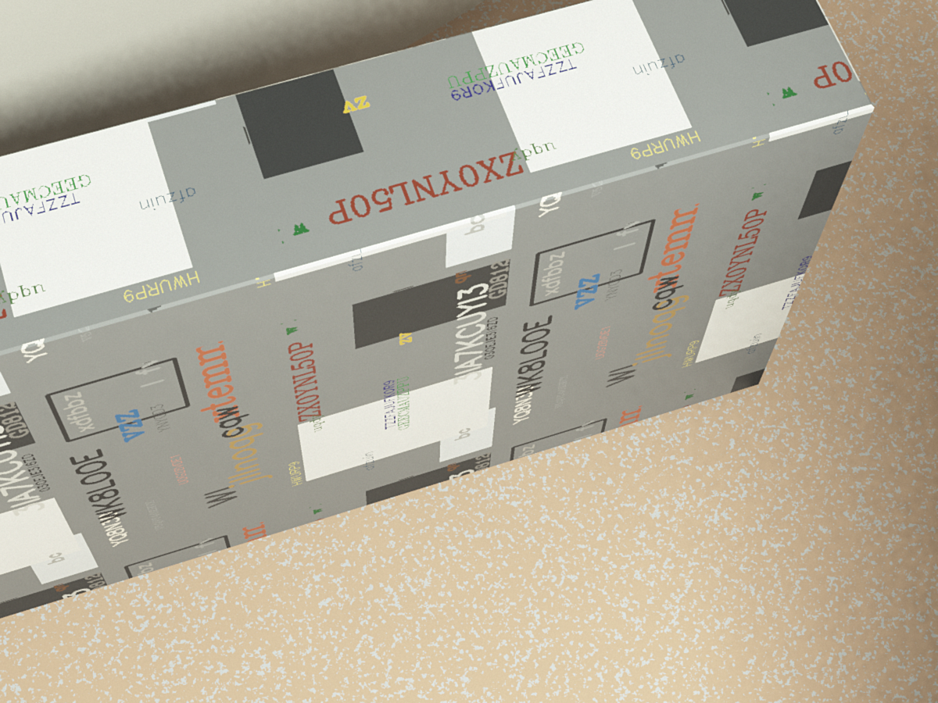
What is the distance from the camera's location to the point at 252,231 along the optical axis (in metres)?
0.44

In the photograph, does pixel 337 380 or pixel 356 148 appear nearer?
pixel 356 148

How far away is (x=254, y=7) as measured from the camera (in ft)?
1.95

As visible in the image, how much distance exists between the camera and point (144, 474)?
512 mm

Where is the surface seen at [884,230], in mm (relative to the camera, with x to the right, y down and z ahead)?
(155, -45, 648)

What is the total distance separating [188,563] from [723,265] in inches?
8.12

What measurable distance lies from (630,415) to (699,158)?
0.17 meters

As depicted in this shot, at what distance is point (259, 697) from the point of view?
0.56 m

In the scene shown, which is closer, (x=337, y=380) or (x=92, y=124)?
(x=337, y=380)

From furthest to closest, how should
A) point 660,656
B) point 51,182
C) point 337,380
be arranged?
point 660,656
point 337,380
point 51,182

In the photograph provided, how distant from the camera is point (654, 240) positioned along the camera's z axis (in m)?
0.49

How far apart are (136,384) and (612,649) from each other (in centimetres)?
19.9

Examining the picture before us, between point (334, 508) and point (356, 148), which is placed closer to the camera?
point (356, 148)

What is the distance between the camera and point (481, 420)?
1.843ft

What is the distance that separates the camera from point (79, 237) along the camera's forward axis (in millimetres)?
437

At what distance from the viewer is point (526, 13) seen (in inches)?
27.08

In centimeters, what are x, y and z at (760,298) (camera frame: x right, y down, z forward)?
(9.2, -1.7, 55.0)

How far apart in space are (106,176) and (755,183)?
0.17 metres

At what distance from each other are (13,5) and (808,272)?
29.7 cm

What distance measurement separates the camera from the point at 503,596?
0.58 meters

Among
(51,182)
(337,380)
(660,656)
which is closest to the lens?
(51,182)

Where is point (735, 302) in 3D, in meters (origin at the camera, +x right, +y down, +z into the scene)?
(0.084, -0.015, 0.546)

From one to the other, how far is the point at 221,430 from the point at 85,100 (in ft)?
0.46
